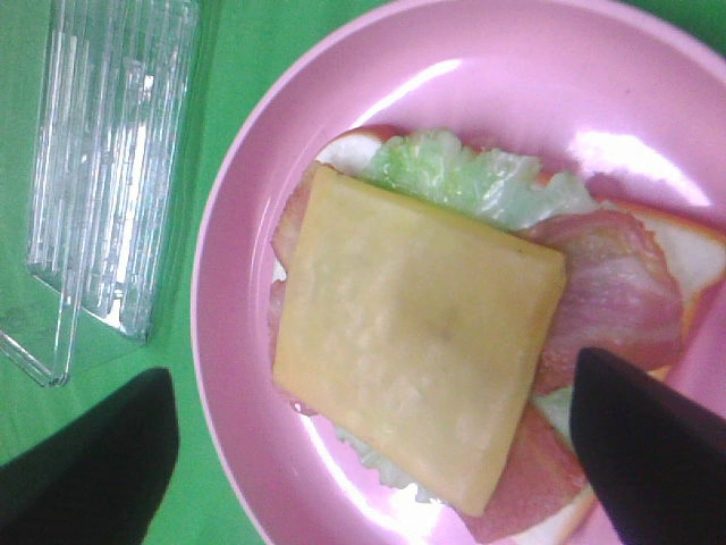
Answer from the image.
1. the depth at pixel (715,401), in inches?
It's about 6.1 inches away.
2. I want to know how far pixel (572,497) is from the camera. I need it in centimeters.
The depth is 15.4 centimeters.
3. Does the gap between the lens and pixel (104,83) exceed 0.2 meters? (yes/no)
yes
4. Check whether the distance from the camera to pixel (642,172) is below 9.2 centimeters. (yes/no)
no
